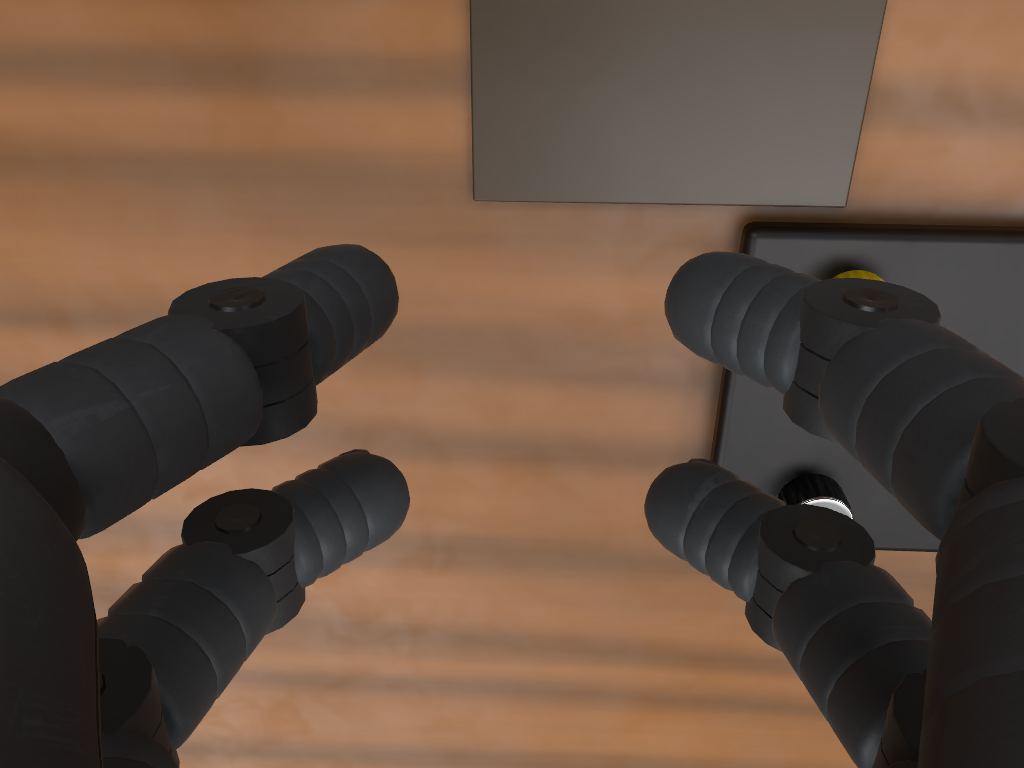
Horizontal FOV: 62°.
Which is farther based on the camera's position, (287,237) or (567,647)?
(567,647)

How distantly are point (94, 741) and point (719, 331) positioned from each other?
0.283ft

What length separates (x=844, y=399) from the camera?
9.7 cm

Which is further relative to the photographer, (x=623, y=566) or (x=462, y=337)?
(x=623, y=566)

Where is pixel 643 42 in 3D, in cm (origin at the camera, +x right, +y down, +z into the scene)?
(4.2, -10.9, 27.3)

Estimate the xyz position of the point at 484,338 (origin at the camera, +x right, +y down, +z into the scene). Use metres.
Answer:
(-0.011, -0.018, 0.330)

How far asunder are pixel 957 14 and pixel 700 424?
0.166 metres

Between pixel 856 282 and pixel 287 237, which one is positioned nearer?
pixel 856 282

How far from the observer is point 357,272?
0.118 m

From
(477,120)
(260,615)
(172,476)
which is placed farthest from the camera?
(477,120)

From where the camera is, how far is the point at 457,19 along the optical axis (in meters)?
0.275

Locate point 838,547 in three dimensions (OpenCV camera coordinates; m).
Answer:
(0.046, 0.023, 0.121)

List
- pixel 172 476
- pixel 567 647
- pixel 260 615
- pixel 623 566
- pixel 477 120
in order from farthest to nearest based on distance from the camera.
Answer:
pixel 567 647, pixel 623 566, pixel 477 120, pixel 260 615, pixel 172 476

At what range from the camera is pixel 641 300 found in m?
0.319

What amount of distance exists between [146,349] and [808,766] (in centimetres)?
44.7

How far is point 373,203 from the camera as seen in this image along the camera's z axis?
30.6cm

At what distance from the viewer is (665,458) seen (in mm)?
353

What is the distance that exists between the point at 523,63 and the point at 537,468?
161 mm

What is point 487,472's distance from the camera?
0.360 metres

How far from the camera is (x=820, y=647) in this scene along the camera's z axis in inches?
4.32

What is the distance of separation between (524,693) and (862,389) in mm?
365

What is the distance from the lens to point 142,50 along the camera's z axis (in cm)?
28.4

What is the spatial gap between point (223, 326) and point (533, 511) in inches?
11.09
